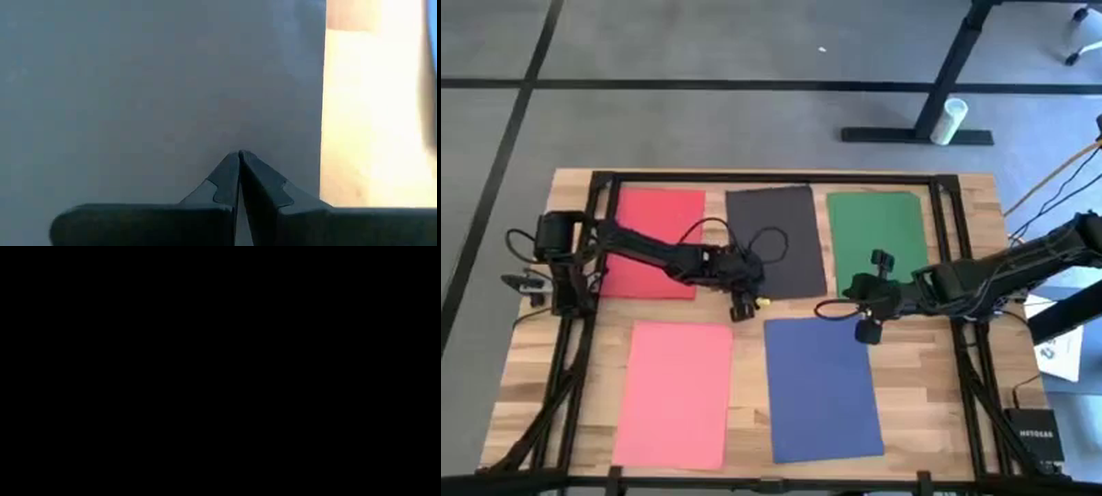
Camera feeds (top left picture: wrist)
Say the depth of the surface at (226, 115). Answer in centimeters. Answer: Roughly 10.0 cm from the viewpoint.
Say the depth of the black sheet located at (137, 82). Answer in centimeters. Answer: Roughly 10.4 cm from the viewpoint.
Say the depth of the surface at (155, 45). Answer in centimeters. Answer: Roughly 10.6 cm from the viewpoint.
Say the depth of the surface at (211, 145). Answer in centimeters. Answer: Roughly 9.9 cm from the viewpoint.
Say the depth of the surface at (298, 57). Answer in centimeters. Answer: Roughly 9.9 cm from the viewpoint.
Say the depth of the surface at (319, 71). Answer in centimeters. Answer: Roughly 9.8 cm from the viewpoint.
